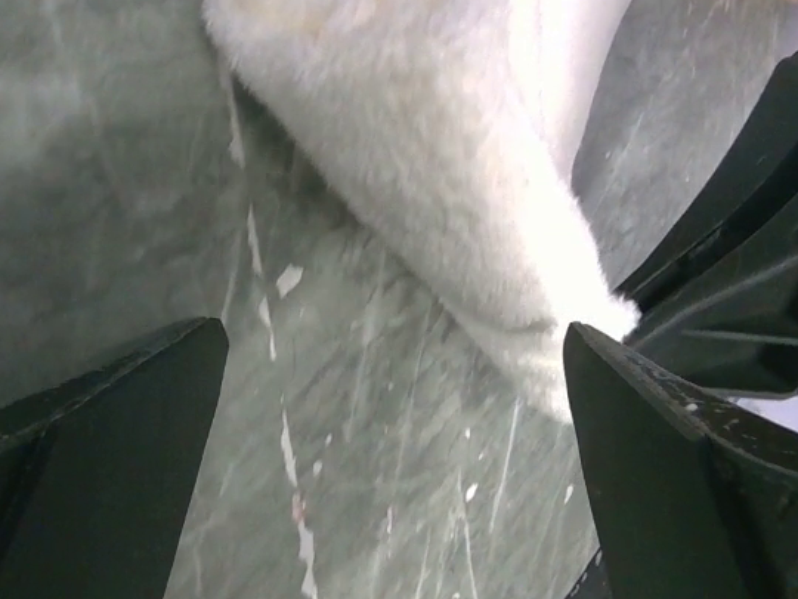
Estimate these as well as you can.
Q1. In the direction the gripper is pointing, how far off is the towel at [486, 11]?
A1. ~0.028 metres

Q2. Relative to my gripper, is the towel on the left or the right?
A2. right

